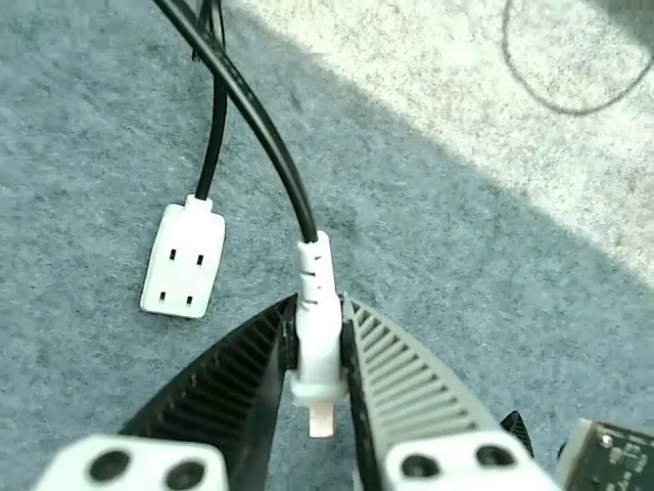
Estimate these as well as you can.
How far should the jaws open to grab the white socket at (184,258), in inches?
1.2 inches
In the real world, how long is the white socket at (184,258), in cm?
5.5 centimetres
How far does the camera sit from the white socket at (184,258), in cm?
20.7 centimetres
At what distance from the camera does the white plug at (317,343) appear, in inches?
4.6 inches
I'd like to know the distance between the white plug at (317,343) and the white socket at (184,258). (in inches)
4.3 inches
